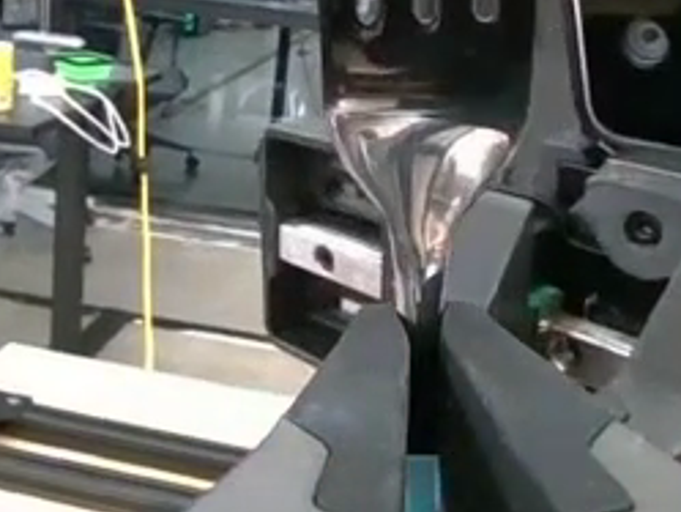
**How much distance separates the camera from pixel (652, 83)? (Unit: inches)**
6 in

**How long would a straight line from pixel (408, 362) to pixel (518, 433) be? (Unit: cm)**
2 cm

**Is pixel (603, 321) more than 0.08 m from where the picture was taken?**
yes

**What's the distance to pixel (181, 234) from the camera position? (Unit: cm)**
329 cm

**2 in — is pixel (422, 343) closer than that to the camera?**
no

